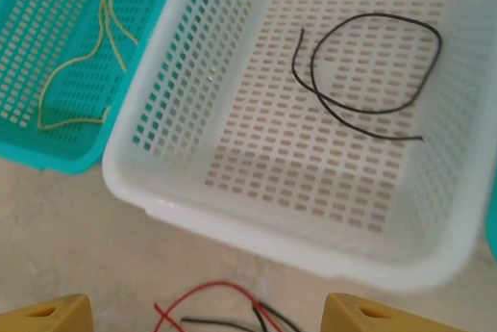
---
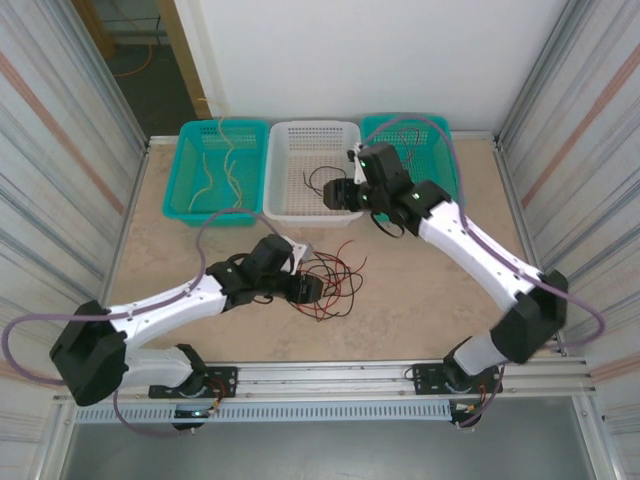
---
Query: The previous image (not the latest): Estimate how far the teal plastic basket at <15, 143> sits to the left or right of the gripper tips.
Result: 0.198 m to the left.
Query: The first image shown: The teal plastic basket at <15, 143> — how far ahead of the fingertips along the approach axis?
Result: 0.289 m.
